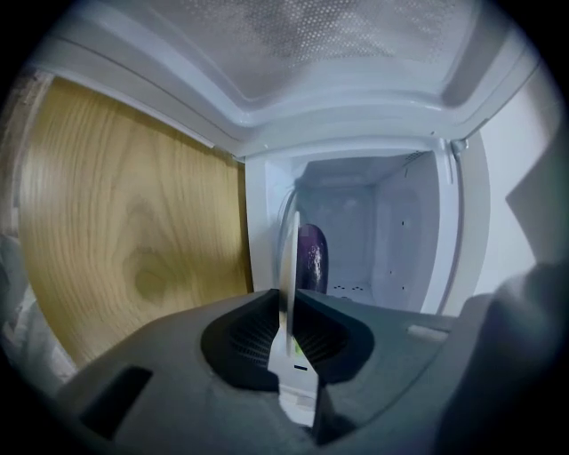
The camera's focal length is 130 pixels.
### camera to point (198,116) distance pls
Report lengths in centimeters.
7.2 centimeters

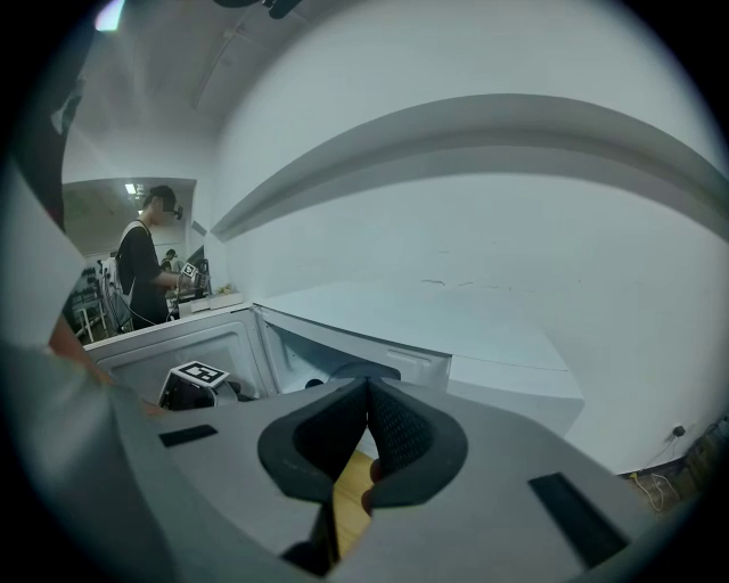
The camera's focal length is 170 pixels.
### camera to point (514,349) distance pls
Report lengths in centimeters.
11.3 centimeters

